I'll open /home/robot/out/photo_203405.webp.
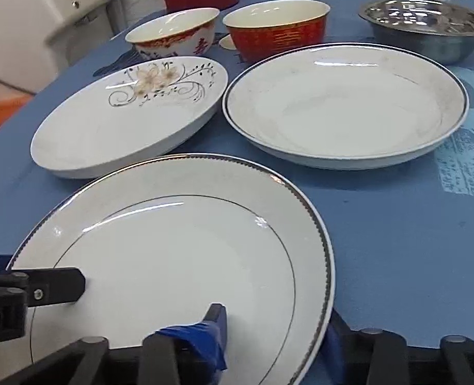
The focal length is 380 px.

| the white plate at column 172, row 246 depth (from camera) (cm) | 18.6 |
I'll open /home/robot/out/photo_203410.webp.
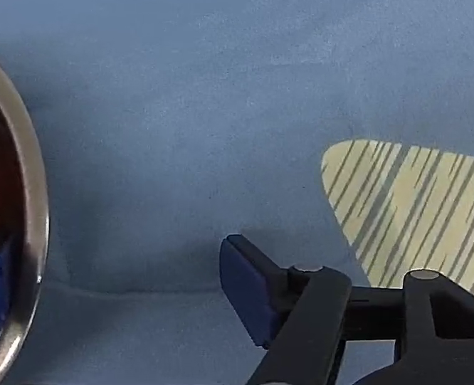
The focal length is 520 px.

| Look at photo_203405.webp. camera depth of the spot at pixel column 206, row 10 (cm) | 43.9 |
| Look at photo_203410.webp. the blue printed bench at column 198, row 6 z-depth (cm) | 18.9 |
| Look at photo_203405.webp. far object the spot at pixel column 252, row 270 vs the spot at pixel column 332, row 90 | spot at pixel column 332, row 90 |
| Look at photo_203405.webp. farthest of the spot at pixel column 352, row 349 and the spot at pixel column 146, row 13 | spot at pixel column 146, row 13 |
